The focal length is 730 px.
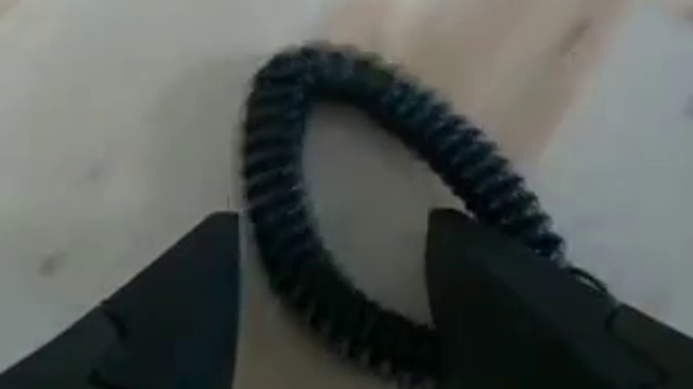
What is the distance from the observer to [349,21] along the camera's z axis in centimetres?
12.9

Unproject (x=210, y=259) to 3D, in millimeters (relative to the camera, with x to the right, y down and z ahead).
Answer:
(-16, 8, 87)

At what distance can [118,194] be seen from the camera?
0.111 meters

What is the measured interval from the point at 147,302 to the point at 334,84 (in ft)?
0.167

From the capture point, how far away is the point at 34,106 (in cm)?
11.5

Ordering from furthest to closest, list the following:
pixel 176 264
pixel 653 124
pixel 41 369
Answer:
pixel 653 124 → pixel 176 264 → pixel 41 369

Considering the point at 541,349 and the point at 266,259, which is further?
the point at 266,259

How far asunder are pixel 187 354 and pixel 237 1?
7.7cm

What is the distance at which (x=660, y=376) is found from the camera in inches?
2.63

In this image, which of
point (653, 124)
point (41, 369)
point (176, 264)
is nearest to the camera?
point (41, 369)

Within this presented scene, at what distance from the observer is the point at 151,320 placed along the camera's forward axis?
0.071 meters

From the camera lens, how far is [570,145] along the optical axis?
128 mm

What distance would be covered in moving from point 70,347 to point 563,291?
5.2cm

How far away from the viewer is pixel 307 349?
0.108m

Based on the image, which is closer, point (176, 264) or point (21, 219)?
point (176, 264)

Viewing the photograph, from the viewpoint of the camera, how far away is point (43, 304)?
107 mm

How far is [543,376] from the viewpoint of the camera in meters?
0.077

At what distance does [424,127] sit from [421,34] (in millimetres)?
25

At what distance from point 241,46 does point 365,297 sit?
4.8cm

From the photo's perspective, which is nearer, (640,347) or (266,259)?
(640,347)

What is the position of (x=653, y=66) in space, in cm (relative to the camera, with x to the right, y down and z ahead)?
(5.5, -2.3, 13.5)

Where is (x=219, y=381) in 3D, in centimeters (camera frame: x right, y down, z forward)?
(-1.5, 2.1, 8.5)

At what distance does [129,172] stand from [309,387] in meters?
0.042
